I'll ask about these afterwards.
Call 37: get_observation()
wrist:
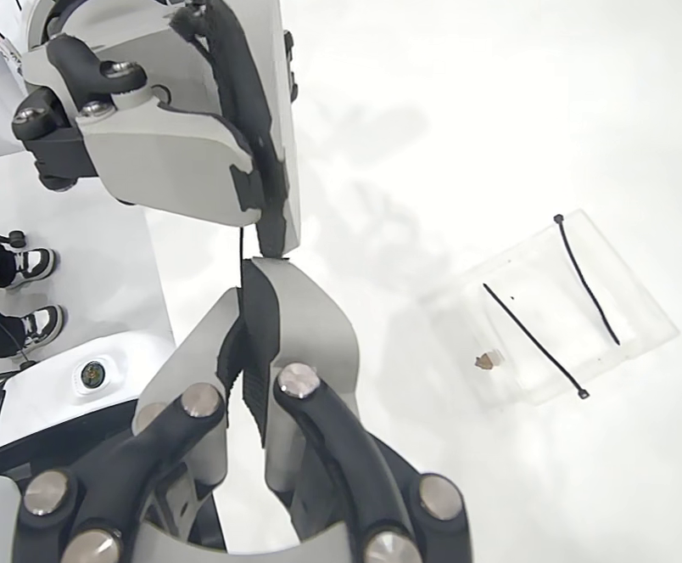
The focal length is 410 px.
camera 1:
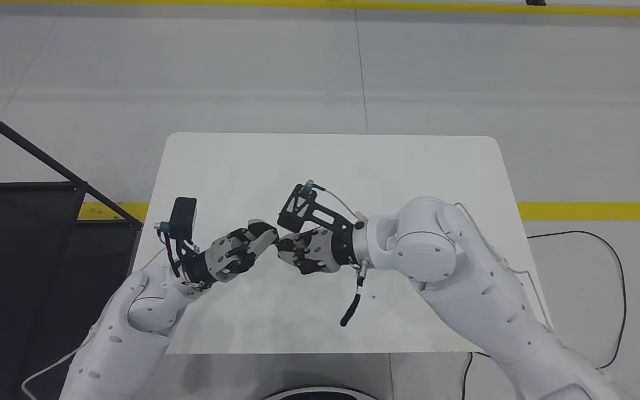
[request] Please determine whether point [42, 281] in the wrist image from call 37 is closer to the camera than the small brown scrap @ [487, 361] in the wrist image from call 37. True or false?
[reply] false
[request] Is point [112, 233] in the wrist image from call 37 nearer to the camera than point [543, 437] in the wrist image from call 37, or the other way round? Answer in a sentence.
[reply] Point [543, 437] in the wrist image from call 37 is the nearer one.
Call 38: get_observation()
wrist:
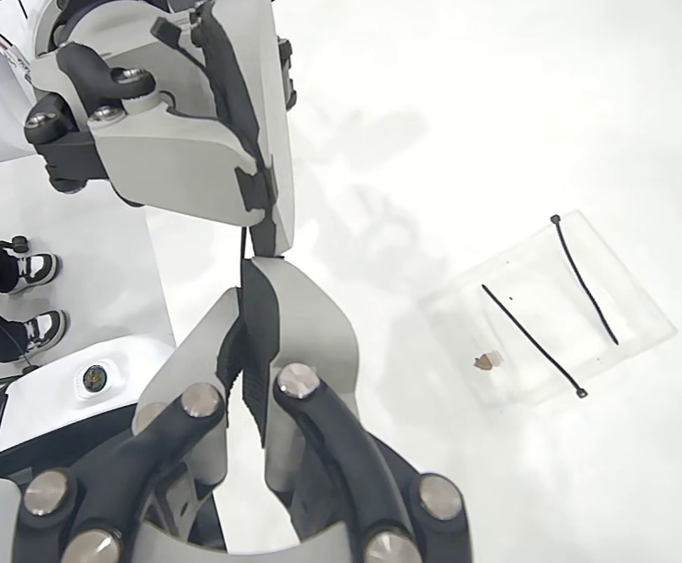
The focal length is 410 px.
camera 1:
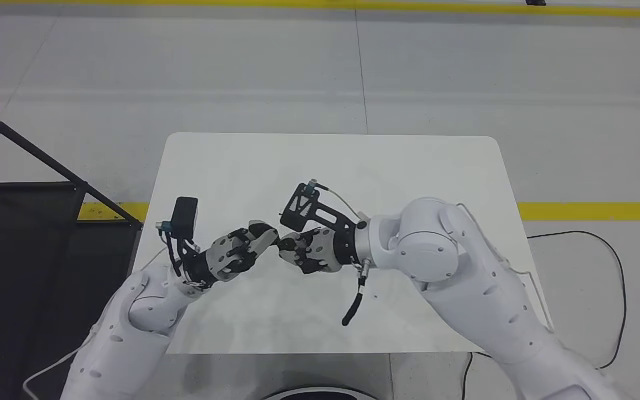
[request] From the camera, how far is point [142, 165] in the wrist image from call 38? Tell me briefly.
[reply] Looks like 3.7 inches.
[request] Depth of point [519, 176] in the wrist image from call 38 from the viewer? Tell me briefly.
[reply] Depth: 13.2 inches.
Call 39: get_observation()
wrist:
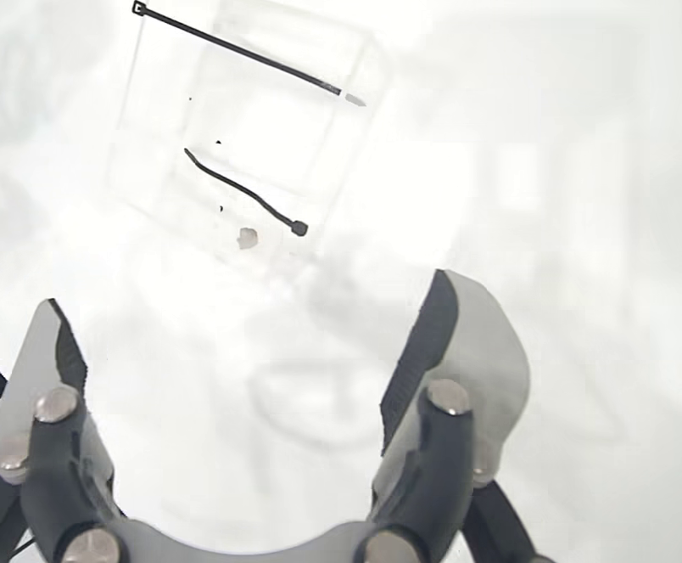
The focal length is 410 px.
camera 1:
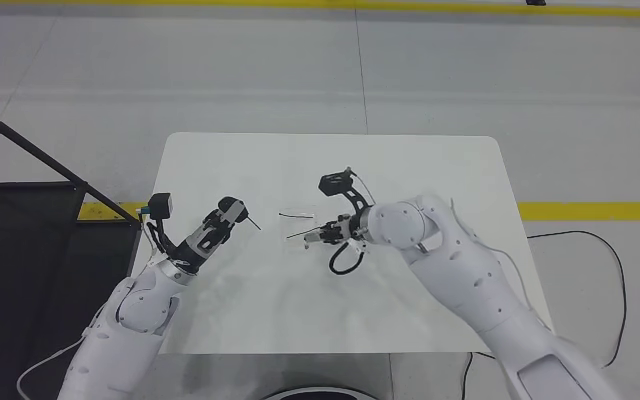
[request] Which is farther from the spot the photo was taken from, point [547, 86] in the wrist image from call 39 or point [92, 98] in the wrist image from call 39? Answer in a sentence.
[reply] It's point [92, 98] in the wrist image from call 39.
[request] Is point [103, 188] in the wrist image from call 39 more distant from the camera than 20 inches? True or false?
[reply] false
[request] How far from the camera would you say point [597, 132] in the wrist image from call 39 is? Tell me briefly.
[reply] Close to 5.8 inches.
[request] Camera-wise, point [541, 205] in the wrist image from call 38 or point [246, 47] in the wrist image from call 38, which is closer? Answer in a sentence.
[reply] The closer one is point [246, 47] in the wrist image from call 38.
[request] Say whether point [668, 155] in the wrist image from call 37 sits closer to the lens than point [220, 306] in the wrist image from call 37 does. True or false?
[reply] false
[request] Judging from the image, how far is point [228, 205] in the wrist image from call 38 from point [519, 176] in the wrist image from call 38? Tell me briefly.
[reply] 11.7 inches
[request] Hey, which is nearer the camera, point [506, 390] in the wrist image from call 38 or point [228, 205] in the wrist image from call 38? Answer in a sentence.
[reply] The closer one is point [228, 205] in the wrist image from call 38.
